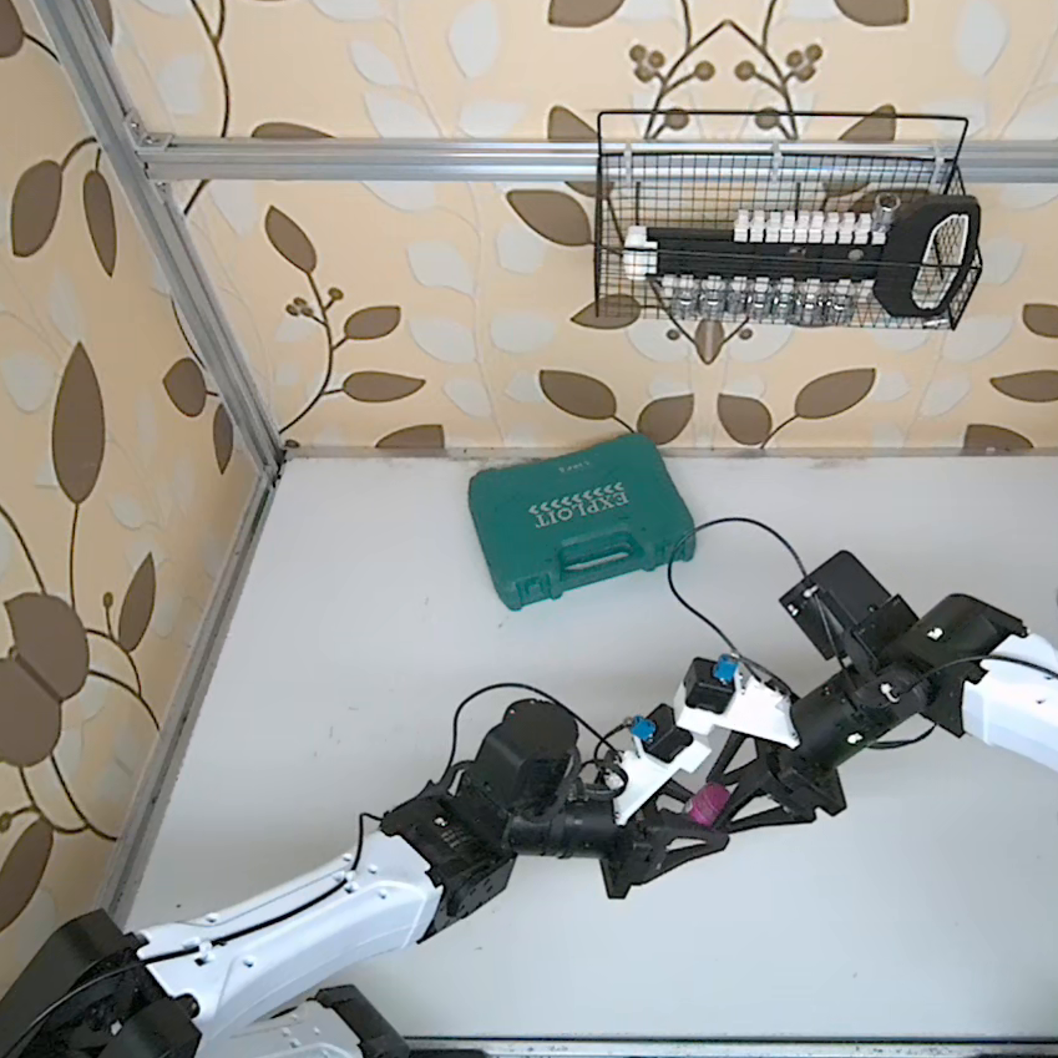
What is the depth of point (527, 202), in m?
0.996
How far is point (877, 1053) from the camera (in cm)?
77.0
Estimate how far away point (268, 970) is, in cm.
48.2
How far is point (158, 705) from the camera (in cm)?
102.0
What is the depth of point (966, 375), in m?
1.171
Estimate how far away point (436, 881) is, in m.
0.584
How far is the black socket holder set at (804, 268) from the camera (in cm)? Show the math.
Actual span: about 11.5 cm
Edges: (801, 210), (808, 327)
Apparent span = sqrt((808 - 801)^2 + (327 - 210)^2) = 117 px
Focal length: about 920 px
Distance from the camera = focal length * actual span / apparent span = 920 * 11.5 / 117 = 90.4 cm
